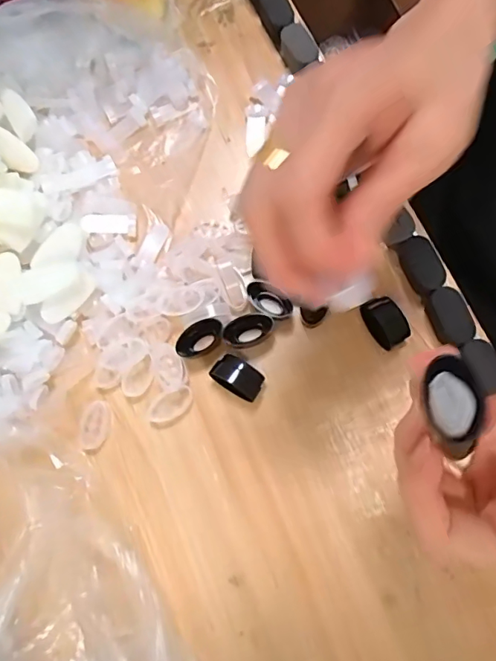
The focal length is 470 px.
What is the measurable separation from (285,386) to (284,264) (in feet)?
0.49

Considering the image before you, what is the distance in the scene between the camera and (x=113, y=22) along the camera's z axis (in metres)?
0.34

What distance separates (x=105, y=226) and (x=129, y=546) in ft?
0.71

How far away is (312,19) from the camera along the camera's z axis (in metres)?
0.99

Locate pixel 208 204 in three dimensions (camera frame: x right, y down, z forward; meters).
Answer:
(-0.029, -0.093, 0.350)

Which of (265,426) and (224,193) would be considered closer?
(265,426)

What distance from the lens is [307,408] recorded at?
0.31 meters

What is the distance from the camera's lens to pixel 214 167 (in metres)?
0.35

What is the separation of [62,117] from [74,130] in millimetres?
13

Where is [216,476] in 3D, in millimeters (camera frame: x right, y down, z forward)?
(-21, 96, 311)

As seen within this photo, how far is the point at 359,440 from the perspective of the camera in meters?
0.30

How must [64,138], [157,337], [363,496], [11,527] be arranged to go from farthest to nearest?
[64,138], [157,337], [363,496], [11,527]

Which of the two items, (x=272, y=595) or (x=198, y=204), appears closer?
(x=272, y=595)

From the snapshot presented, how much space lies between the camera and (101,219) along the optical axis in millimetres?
346

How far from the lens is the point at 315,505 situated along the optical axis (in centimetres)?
29.9

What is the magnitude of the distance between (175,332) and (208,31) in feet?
0.81

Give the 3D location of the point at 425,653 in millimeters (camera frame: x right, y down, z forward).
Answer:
(102, 186, 272)

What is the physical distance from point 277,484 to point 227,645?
99 millimetres

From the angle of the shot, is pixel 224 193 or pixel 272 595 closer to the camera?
pixel 272 595

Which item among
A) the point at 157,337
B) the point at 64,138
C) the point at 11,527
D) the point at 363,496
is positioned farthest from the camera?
the point at 64,138

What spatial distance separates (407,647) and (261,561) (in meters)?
0.10

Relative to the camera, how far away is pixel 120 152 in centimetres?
36.8

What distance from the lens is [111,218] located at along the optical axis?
0.35m
